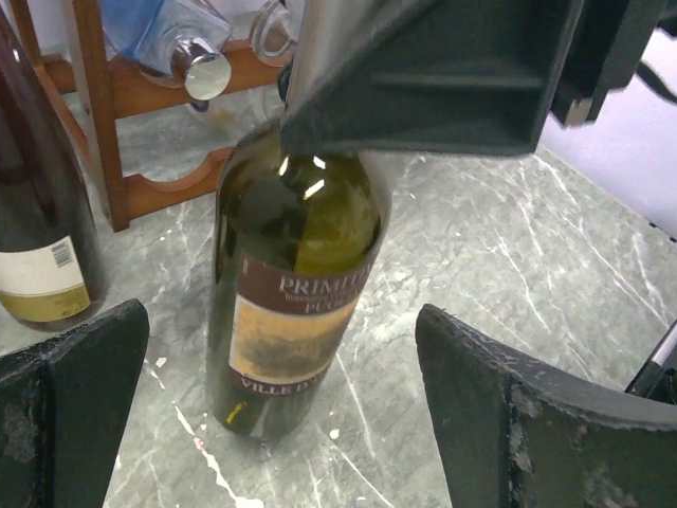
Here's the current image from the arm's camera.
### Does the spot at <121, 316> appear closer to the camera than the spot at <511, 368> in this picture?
No

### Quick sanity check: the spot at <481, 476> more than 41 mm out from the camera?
Yes

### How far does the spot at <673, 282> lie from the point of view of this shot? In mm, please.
553 mm

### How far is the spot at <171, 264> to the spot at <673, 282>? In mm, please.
554 mm

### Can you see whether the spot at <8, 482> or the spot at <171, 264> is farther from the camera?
The spot at <171, 264>

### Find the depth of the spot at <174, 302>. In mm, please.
370 mm

